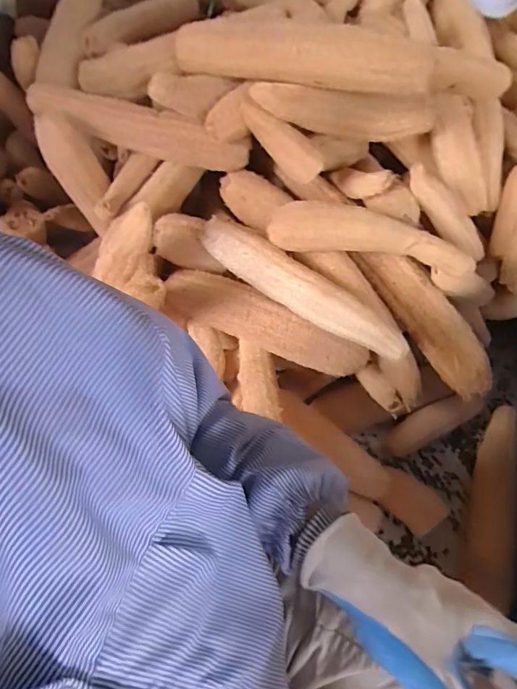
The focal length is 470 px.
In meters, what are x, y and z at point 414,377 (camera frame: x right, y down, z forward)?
(0.279, 0.059, 0.839)

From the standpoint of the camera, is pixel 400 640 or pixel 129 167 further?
pixel 129 167

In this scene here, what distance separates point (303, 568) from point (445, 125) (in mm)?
944

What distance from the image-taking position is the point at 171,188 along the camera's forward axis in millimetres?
908

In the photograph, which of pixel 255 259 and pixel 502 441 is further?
pixel 502 441

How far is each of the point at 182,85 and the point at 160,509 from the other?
78.1cm

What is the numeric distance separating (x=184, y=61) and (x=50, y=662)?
34.97 inches

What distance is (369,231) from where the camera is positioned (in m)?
0.742

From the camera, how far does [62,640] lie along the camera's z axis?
8.43 inches

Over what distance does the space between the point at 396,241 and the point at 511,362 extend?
0.625 m

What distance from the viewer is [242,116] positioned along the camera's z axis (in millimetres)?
798

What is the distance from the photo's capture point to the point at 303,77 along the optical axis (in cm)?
73.5

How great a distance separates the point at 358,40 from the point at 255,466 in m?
0.650

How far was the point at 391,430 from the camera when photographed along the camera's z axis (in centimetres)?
99.8

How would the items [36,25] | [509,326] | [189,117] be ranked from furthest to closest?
[36,25], [509,326], [189,117]

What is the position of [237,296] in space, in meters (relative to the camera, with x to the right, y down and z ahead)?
(-0.035, -0.082, 0.797)

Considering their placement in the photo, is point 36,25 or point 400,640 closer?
point 400,640

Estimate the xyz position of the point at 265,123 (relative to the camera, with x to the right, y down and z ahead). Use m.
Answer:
(0.012, -0.370, 0.785)

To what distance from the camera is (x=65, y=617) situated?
0.215 metres

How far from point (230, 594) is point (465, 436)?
85.2cm

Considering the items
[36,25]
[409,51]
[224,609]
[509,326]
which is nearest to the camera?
[224,609]

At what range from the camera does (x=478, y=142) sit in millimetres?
986

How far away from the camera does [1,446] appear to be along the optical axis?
0.654 feet
